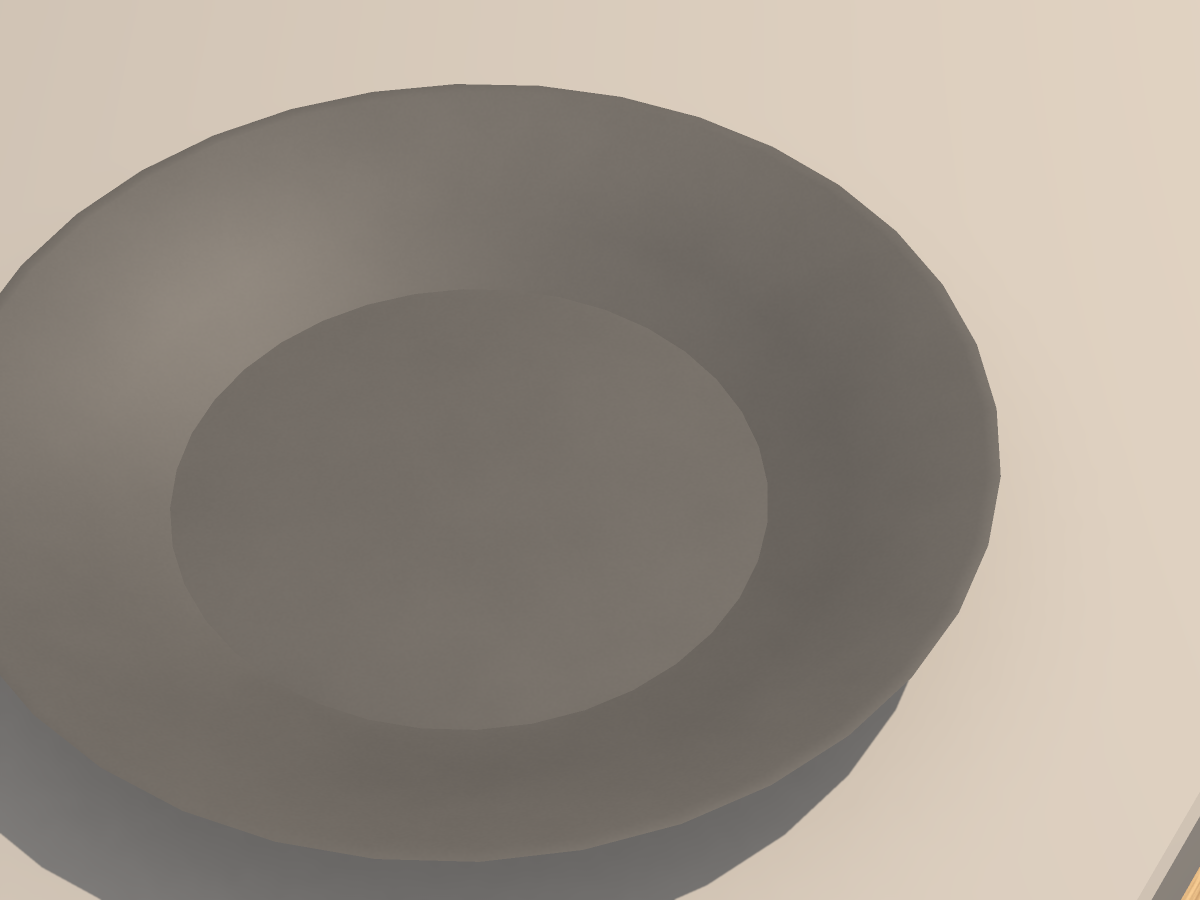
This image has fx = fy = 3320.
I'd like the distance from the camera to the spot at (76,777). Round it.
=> Maybe 65 cm.
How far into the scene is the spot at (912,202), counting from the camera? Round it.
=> Maybe 76 cm.
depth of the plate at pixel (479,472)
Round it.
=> Maybe 70 cm.
